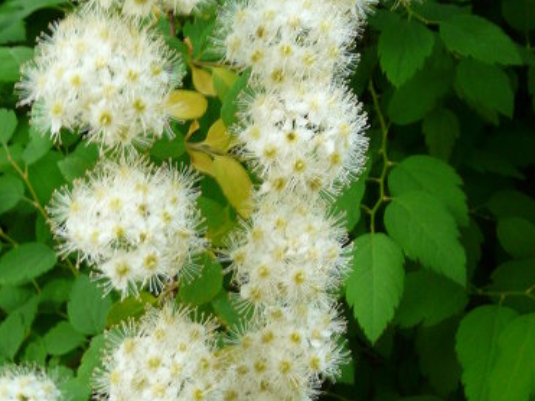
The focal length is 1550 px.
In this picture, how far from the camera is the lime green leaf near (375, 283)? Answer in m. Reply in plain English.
Roughly 0.413 metres.
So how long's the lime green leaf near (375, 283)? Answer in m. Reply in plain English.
Maybe 0.030 metres.
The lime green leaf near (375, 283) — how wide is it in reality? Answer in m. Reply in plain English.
roughly 0.015 metres
